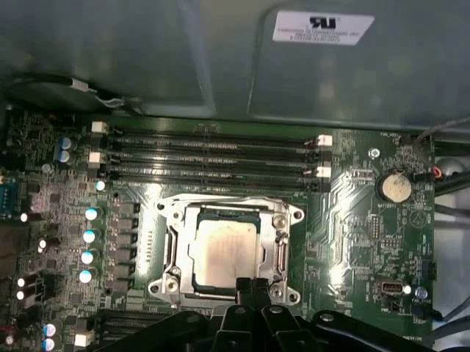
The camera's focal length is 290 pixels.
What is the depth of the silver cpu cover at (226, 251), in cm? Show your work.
Actual size ≈ 8.1 cm
Edge pixels: (165, 249), (288, 254)
Size in the image = √((288 − 165)² + (254 − 249)²) = 123 px
Distance = focal length × actual size ÷ size in the image = 290 × 8.1 ÷ 123 = 19.1 cm
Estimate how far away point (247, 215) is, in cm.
19.6
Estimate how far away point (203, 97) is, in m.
0.173
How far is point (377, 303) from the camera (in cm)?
19.7
